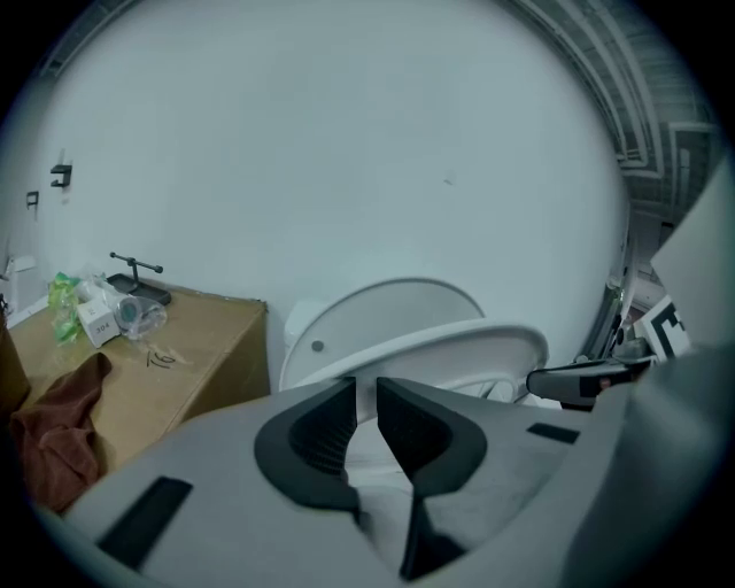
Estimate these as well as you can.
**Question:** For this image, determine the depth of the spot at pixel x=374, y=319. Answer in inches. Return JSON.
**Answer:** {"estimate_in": 8.2}

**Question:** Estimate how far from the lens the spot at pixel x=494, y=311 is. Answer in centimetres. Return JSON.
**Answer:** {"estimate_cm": 53.0}

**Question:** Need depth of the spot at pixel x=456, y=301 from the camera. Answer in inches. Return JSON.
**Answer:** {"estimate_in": 8.8}

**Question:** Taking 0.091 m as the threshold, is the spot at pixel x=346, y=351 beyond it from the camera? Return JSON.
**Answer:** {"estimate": true}

